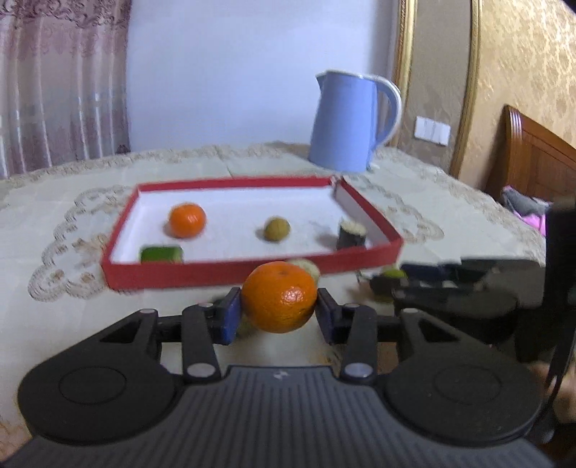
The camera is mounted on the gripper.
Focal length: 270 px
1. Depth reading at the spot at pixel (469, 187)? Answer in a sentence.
The distance between the lens and the spot at pixel (469, 187) is 0.641 m.
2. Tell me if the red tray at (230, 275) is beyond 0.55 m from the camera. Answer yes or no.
No
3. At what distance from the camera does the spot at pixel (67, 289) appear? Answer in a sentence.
Looking through the camera, the spot at pixel (67, 289) is about 0.204 m away.
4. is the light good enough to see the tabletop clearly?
Yes, the scene is bright and the tabletop is easy to see.
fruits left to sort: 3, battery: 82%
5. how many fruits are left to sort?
3 fruits left
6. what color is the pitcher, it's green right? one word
Blue
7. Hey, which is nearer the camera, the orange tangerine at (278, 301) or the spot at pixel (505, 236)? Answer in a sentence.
Between the orange tangerine at (278, 301) and the spot at pixel (505, 236), the one more in the foreground is the orange tangerine at (278, 301).
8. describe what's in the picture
A black gripper holds a round orange fruit above a patterned table with a red-sided tray of fruit and a blue pitcher behind it.
